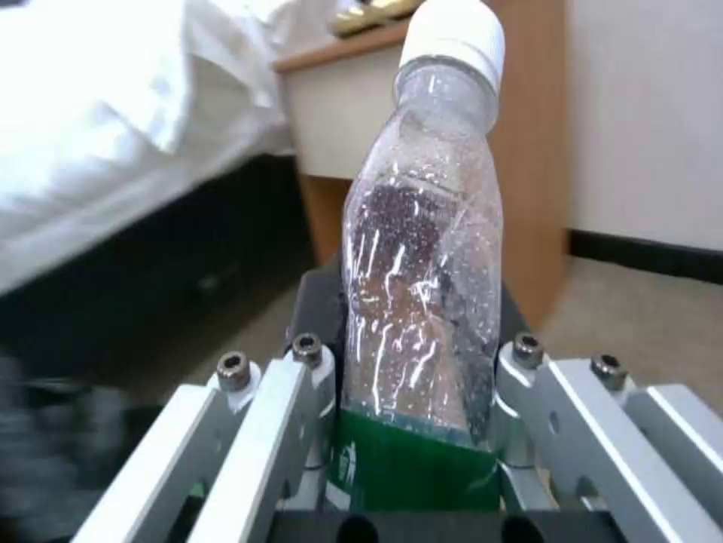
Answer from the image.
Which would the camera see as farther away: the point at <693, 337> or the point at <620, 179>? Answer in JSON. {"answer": "point at <620, 179>"}
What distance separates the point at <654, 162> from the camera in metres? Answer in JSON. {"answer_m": 0.64}
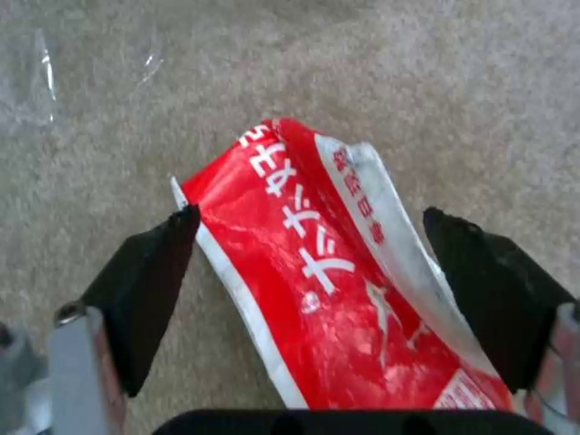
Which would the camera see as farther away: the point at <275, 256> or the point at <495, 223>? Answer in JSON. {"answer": "point at <495, 223>"}
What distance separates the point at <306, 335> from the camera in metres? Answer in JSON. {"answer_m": 0.13}
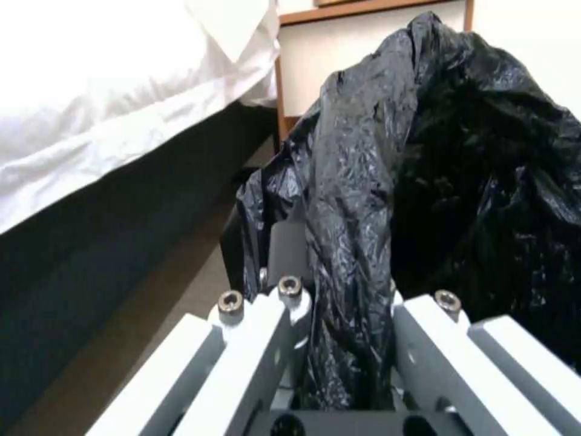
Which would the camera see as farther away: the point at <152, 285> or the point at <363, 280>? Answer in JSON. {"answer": "point at <152, 285>"}
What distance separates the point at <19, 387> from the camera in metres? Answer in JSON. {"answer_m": 0.29}
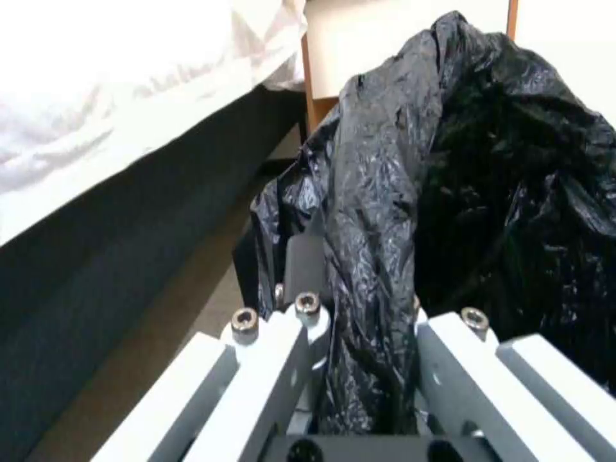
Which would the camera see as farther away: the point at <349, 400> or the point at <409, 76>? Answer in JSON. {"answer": "point at <409, 76>"}
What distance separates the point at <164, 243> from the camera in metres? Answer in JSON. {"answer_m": 0.43}
